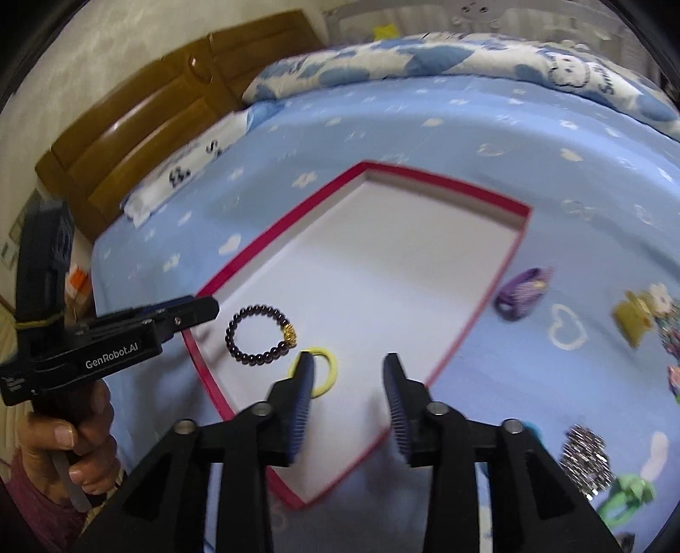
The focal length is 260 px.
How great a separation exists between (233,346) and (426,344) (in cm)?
15.9

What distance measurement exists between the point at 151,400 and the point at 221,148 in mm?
803

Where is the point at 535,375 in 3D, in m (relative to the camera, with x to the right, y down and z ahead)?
(0.124, 0.055, 0.131)

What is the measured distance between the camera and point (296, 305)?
225 millimetres

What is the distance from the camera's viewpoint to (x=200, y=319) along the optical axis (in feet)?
0.54

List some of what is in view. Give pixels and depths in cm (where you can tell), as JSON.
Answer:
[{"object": "purple clip", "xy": [521, 292], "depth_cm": 14.7}, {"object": "green clip", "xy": [629, 494]}, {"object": "gold clip", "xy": [633, 317]}, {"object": "shallow red-rimmed box", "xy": [272, 243], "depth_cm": 27.0}, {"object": "dark bead bracelet", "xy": [255, 307]}, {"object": "yellow hair tie", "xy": [331, 361]}]

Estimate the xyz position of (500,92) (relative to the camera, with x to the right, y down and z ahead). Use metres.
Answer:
(0.395, -0.505, 0.428)

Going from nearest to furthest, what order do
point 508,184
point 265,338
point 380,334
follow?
point 380,334
point 265,338
point 508,184

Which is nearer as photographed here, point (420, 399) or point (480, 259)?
point (420, 399)

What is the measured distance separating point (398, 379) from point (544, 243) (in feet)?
0.65

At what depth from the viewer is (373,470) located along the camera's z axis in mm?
129

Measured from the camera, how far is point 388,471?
0.13 meters

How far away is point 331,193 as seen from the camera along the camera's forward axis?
294 mm

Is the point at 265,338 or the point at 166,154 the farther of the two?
the point at 166,154

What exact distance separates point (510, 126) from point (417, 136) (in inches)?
6.84

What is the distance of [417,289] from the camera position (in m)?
0.20

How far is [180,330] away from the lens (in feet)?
0.49

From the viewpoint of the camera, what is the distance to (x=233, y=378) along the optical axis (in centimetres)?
19.6
